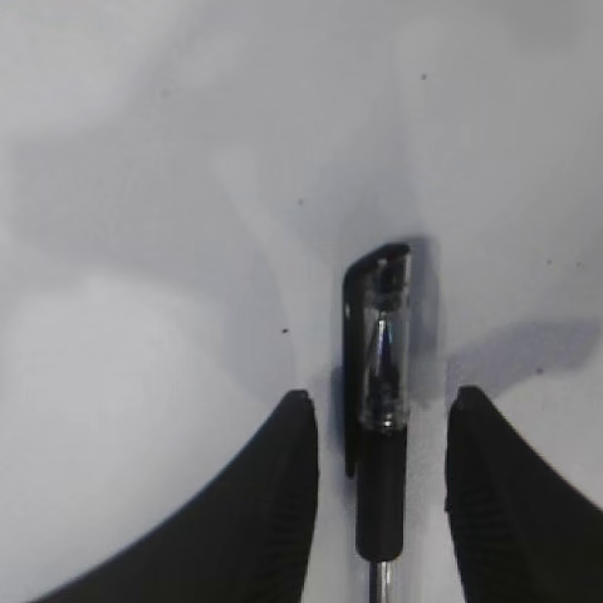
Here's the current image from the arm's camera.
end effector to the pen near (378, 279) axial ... 6mm
